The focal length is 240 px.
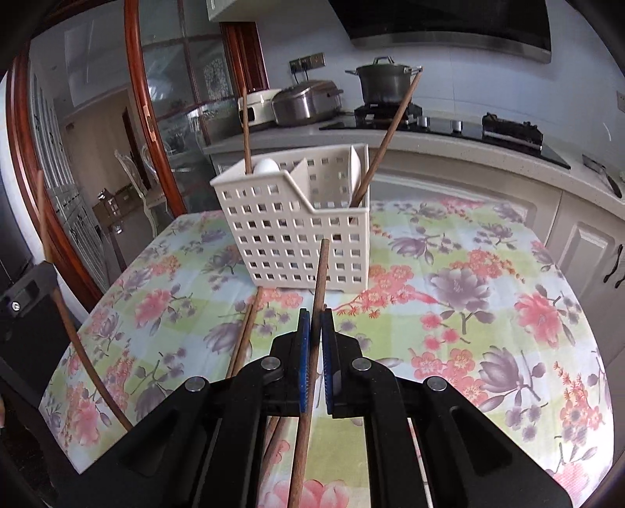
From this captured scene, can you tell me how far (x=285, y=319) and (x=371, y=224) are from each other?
0.704 ft

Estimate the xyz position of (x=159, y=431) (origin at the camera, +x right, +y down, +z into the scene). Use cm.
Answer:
(-4.3, 4.8, 4.3)

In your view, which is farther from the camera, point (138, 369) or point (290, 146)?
point (290, 146)

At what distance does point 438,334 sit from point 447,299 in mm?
51

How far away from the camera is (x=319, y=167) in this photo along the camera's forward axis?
0.857 feet

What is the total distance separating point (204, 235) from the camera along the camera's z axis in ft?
1.489

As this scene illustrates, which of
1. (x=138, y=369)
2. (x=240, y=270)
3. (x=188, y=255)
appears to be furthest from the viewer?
(x=188, y=255)

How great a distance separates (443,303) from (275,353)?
21.7 cm

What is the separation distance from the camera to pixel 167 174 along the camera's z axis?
1.114 m

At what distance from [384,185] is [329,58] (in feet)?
3.036

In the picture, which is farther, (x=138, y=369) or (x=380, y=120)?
(x=380, y=120)

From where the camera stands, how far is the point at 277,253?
259mm

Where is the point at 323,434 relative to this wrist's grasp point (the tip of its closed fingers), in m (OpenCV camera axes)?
(0.006, 0.102, 0.025)

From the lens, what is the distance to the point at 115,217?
357.2 cm

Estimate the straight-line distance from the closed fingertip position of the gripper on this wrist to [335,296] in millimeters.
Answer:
145

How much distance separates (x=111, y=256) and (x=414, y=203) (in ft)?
10.723

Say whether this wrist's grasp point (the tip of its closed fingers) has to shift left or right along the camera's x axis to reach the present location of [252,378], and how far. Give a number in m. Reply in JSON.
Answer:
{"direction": "left", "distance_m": 0.021}

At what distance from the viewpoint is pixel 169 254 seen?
0.421 m

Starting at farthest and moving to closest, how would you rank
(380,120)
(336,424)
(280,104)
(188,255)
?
(280,104)
(380,120)
(188,255)
(336,424)

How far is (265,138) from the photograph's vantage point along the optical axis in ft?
2.733

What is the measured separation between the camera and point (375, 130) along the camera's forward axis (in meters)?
0.608

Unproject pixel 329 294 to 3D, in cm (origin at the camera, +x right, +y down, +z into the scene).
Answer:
(1.7, 4.1, 27.8)

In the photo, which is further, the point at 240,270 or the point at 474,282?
the point at 240,270

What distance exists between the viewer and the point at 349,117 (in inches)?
36.34

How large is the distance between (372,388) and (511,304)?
0.834ft

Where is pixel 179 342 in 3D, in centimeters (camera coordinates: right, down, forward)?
(-16.3, 10.2, 24.6)

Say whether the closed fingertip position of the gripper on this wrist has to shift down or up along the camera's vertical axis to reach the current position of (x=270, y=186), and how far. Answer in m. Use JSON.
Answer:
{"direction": "up", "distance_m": 0.101}
